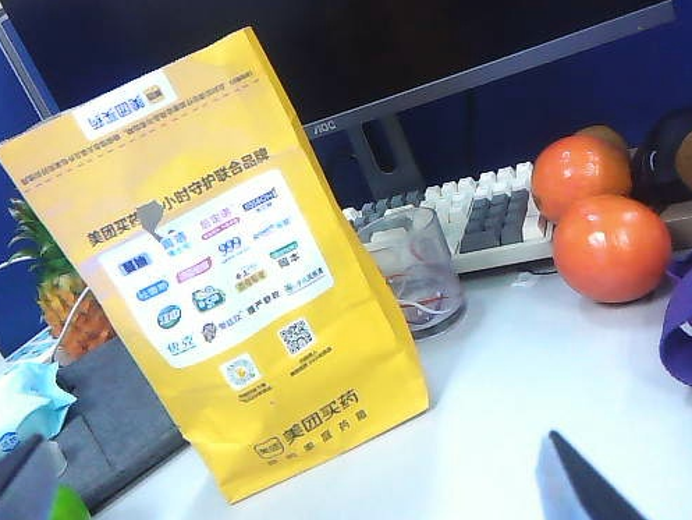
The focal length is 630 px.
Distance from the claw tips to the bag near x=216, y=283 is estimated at 0.297 metres.
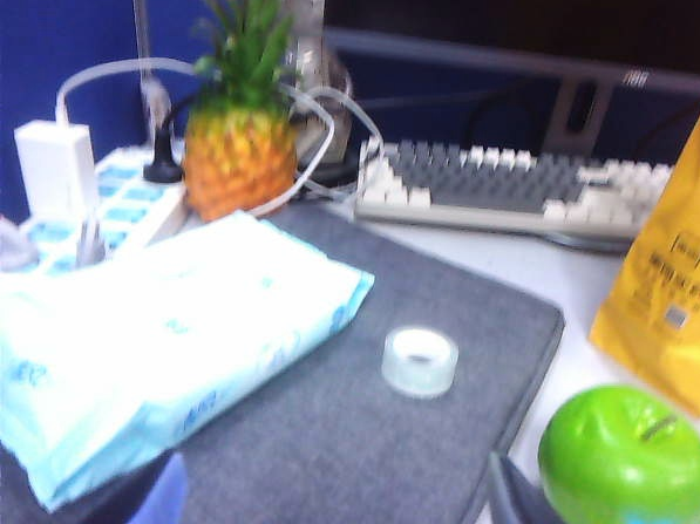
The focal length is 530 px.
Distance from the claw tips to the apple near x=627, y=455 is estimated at 0.196 metres.
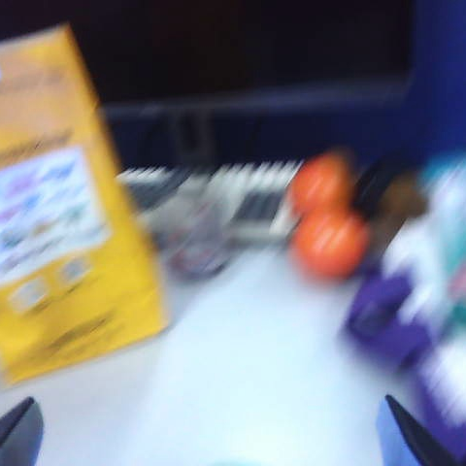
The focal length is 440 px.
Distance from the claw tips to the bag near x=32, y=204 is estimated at 0.304 metres.
